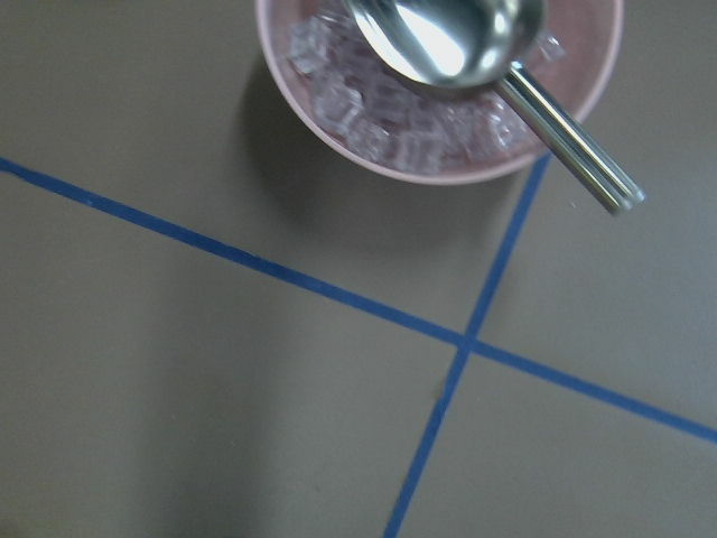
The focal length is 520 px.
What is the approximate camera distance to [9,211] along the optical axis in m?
0.362

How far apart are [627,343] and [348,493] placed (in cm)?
23.7

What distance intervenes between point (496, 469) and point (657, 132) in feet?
0.914

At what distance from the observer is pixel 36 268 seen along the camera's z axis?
1.195 ft

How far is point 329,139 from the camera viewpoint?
29.5 centimetres

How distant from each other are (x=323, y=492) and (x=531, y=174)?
280mm

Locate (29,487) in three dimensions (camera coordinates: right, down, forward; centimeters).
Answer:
(-23.6, 15.7, 36.8)

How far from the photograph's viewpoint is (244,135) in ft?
1.212

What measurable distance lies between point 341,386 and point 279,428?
5.4 cm

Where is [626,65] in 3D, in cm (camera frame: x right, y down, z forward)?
(19.8, -15.0, 38.4)

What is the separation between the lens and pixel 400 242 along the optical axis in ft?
1.240

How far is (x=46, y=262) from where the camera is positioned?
364mm

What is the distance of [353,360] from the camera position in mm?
379

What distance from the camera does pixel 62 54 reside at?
36.1 centimetres

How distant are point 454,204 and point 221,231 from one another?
170mm

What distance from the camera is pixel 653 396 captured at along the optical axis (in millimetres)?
393

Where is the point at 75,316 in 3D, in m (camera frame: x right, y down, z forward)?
(-0.201, 0.035, 0.367)

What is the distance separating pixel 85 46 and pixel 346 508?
38.0cm

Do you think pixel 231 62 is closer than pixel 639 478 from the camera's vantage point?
Yes

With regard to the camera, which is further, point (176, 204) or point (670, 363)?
point (670, 363)
